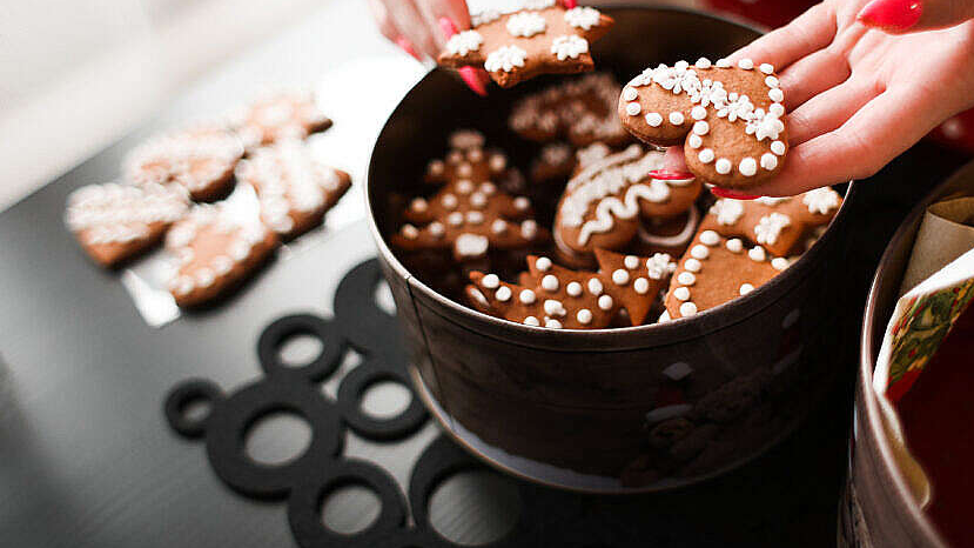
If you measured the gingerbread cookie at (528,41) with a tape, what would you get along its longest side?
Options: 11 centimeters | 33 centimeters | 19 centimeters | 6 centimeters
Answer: 6 centimeters
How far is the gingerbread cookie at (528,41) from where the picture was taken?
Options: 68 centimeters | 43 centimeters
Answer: 43 centimeters
